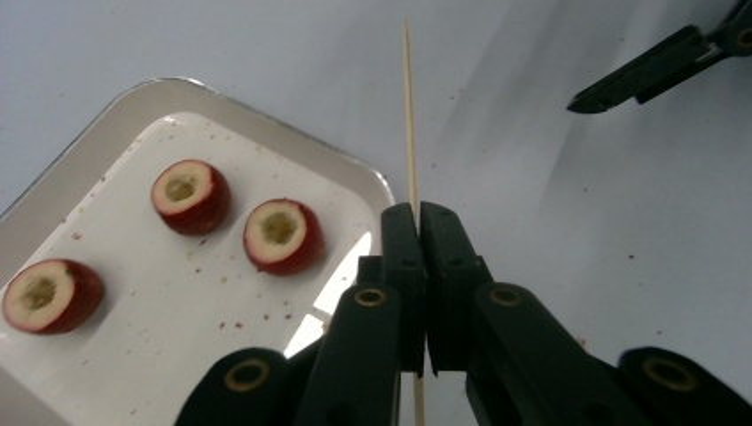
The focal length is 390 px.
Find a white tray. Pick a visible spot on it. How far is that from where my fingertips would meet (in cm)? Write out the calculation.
Where the fingertips would meet: pixel (411, 235), depth ≈ 11.2 cm
White tray: pixel (192, 306), depth ≈ 15.7 cm
Forward = object depth − fingertip depth = 15.7 − 11.2 = 4.5 cm
Right of the fingertips ≈ -8.5 cm
Down from the fingertips ≈ 3.2 cm
Distance = √(forward² + right² + down²) = √(4.5² + (-8.5)² + 3.2²) = 10.1 cm
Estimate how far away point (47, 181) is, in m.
0.168
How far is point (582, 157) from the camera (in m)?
0.174
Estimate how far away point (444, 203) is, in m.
0.171
